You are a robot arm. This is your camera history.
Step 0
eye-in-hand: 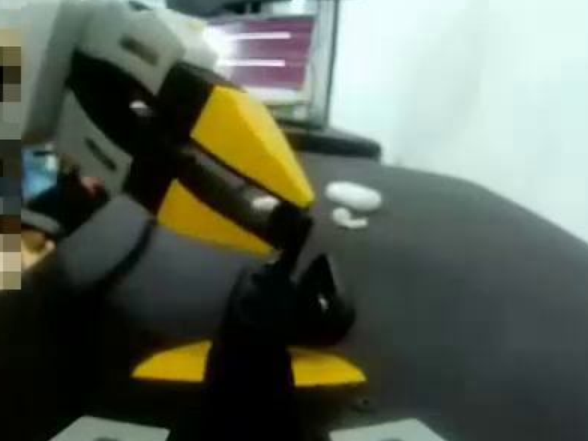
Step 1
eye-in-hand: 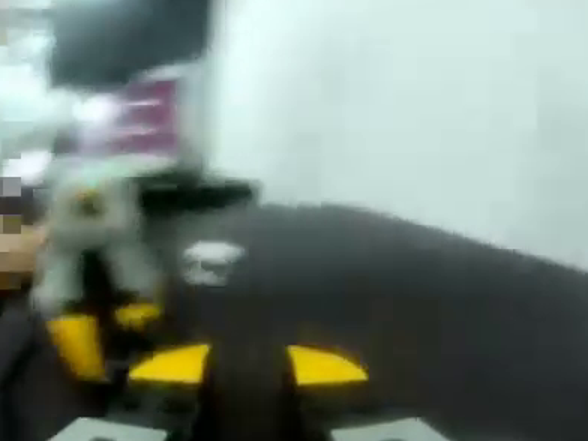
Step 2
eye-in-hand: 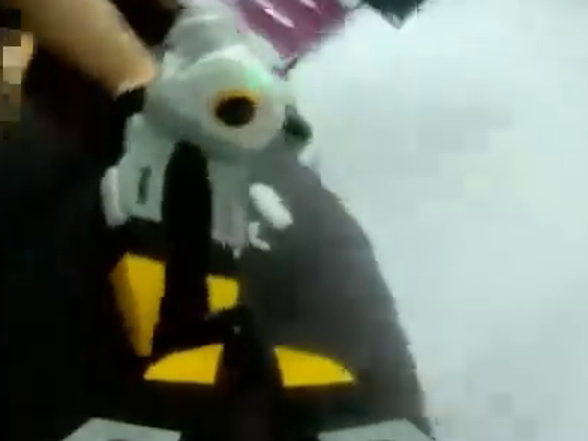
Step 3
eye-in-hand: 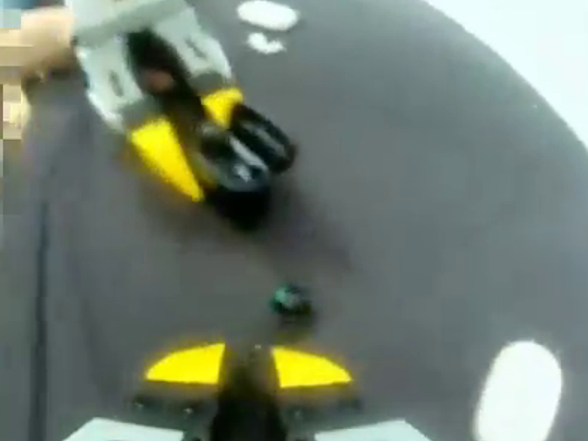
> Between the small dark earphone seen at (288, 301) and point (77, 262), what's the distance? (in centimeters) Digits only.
11.0
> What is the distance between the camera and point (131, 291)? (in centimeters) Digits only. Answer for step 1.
20.9
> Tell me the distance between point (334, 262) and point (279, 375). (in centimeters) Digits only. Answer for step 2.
39.3
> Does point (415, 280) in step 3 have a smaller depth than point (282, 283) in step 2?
yes
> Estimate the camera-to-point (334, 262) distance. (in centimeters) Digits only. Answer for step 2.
48.3
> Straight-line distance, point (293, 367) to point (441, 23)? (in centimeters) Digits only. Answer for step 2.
164.5
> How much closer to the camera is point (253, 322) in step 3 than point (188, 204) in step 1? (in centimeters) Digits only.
124.2
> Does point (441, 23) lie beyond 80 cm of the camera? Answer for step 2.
yes
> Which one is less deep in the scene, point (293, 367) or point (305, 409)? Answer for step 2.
point (305, 409)
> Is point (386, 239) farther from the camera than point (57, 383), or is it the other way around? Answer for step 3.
point (386, 239)
